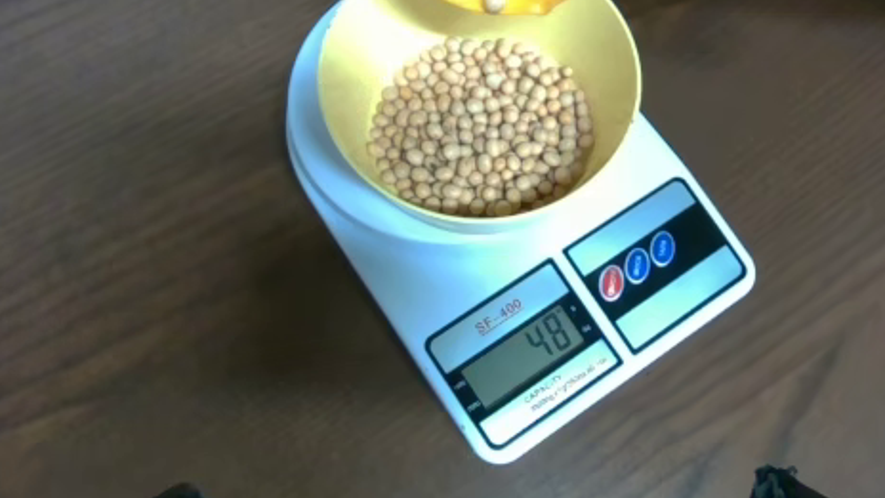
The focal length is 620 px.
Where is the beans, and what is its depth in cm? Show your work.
Pixel: (479, 124)
Endpoints: (370, 126), (592, 126)
Span in the image = 592 − 370 = 222 px
Actual span ≈ 9.4 cm
Depth = focal length × actual span ÷ span in the image = 620 × 9.4 ÷ 222 = 26.3 cm
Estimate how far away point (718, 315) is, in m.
0.293
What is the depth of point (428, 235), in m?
0.266
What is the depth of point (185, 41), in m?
0.327
